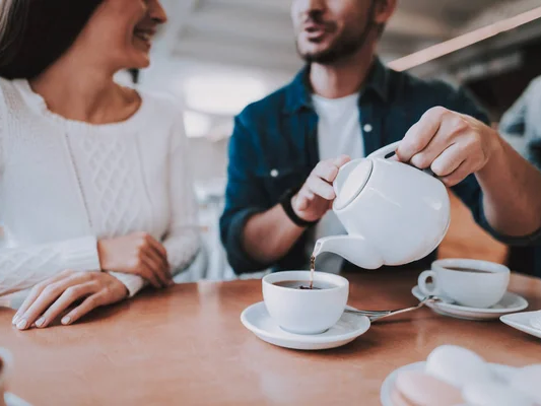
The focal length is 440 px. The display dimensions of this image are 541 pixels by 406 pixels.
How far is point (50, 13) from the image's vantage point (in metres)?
0.98

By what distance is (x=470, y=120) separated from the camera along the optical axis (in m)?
0.82

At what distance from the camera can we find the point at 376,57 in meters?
1.50

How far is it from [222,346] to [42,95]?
0.82m

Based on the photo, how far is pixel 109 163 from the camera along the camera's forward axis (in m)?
1.14

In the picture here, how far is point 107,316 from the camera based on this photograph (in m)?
0.74

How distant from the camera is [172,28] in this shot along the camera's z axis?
601 centimetres

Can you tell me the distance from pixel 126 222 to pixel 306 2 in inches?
33.2

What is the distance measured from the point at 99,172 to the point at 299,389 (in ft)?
2.76

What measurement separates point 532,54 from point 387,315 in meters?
6.22

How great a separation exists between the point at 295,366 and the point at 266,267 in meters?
0.73

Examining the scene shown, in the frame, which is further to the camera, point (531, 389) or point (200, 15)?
point (200, 15)

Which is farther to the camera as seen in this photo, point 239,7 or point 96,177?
point 239,7

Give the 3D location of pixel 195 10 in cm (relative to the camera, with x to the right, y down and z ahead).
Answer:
(-99, -253, 575)

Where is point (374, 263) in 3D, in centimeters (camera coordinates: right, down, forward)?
(15, 9, 65)

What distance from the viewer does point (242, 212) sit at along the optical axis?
1.26 meters

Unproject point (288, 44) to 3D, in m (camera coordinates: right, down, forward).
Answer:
(0.29, -2.54, 7.00)

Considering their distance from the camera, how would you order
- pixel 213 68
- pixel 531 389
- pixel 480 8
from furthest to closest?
pixel 213 68 → pixel 480 8 → pixel 531 389

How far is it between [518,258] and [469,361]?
173 centimetres

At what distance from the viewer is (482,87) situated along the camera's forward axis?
21.4 ft

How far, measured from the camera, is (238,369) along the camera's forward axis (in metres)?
0.54

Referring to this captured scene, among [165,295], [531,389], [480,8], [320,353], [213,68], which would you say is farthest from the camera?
[213,68]

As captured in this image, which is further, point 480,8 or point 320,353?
point 480,8
